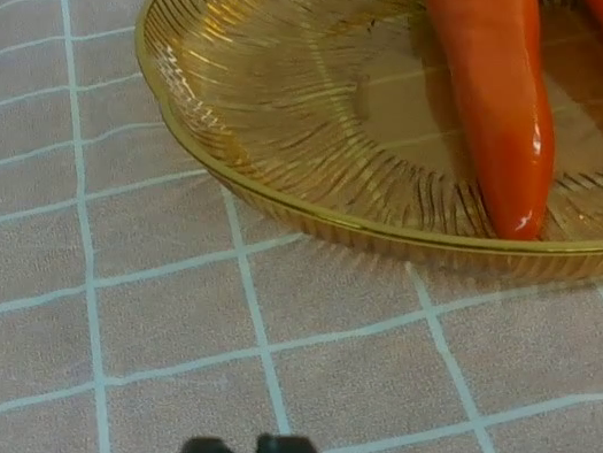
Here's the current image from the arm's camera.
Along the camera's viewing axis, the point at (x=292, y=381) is 281 millimeters out.
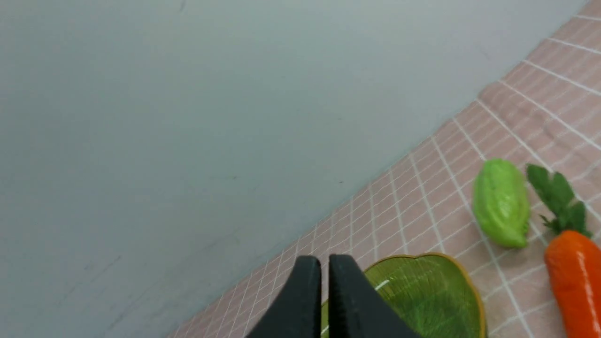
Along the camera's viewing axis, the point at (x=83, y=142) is 691 millimeters out.
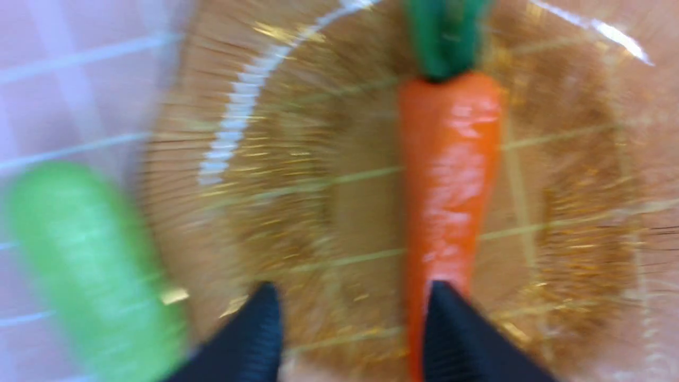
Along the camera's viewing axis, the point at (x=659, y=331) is 211 millimeters out.
